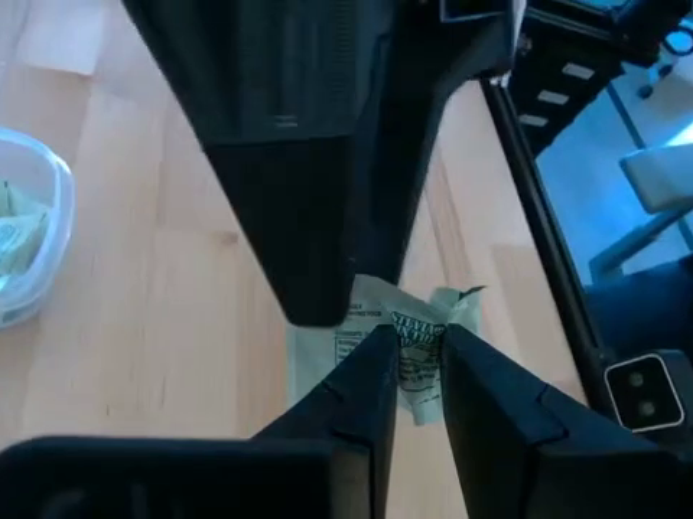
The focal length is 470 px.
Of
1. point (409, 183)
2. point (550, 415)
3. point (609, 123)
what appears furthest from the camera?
point (609, 123)

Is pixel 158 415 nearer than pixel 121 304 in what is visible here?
Yes

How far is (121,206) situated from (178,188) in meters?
0.035

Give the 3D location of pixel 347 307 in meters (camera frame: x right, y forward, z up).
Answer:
(0.000, 0.089, -0.009)

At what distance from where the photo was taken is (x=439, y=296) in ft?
0.345

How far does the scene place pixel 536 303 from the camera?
339 mm

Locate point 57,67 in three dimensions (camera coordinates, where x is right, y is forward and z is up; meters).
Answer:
(-0.189, 0.309, 0.126)

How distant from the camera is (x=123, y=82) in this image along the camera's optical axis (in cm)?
31.9

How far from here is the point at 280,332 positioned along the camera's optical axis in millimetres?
267

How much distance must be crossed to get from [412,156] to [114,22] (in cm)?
32.8

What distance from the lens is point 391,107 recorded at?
11.8 cm

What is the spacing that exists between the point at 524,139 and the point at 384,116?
1.155 ft

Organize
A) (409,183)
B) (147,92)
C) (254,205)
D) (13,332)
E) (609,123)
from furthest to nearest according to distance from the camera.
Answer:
1. (609,123)
2. (147,92)
3. (13,332)
4. (409,183)
5. (254,205)

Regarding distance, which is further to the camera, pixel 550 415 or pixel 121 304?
pixel 121 304

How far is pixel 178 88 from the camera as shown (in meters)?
0.079

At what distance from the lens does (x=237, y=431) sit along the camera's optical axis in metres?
0.235

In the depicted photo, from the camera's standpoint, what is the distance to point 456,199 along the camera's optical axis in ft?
1.198

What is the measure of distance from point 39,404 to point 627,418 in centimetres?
32.8

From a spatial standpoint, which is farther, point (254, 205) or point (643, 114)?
point (643, 114)

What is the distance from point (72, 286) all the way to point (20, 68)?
159mm

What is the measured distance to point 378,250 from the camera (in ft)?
0.391

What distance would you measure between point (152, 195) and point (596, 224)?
127.3 cm

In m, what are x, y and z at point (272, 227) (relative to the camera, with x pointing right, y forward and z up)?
(-0.013, 0.085, 0.006)
